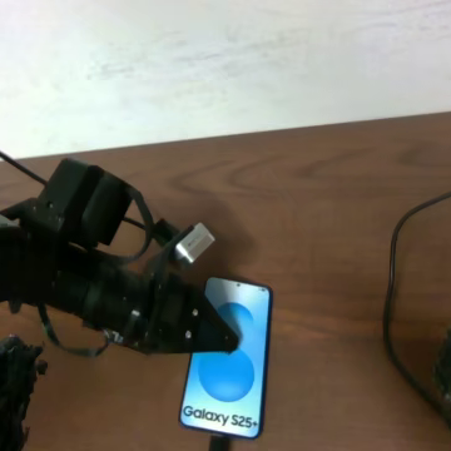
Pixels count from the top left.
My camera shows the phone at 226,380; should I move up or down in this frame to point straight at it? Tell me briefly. Down from the camera's view.
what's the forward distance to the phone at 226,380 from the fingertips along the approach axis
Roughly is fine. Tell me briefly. About 0.23 m, forward only.
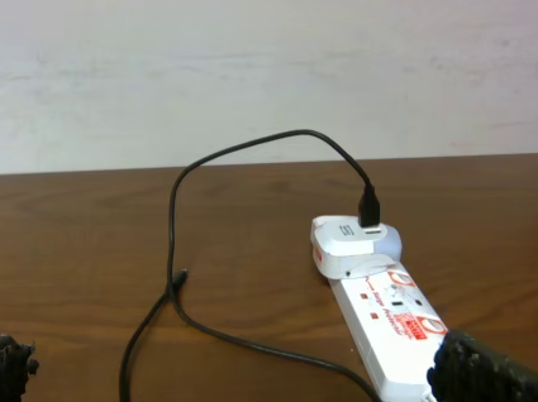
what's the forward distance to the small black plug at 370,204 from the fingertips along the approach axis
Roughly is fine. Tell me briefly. About 0.25 m, forward only.
